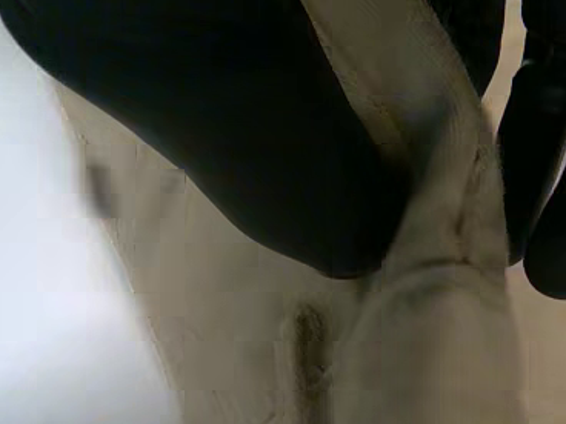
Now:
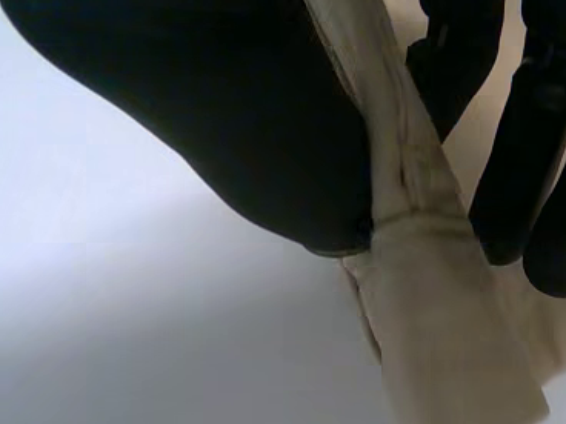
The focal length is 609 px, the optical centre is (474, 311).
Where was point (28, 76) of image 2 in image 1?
[84, 230]
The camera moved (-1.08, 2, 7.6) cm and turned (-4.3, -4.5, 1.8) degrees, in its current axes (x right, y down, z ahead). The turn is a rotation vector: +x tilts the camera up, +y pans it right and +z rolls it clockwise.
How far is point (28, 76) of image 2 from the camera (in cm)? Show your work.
Match in image 1: (84, 230)
Lens distortion: too large to triangulate
Depth by eye ≈ 16.4 cm
